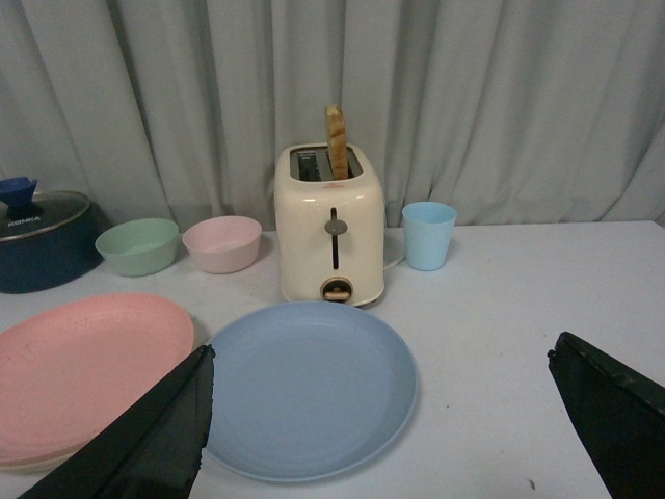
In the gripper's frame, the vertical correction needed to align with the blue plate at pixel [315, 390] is 26.0 cm down.
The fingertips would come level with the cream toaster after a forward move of 32.7 cm.
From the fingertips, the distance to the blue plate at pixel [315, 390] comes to 34.1 cm.
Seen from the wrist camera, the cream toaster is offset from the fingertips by 1.2 cm left.
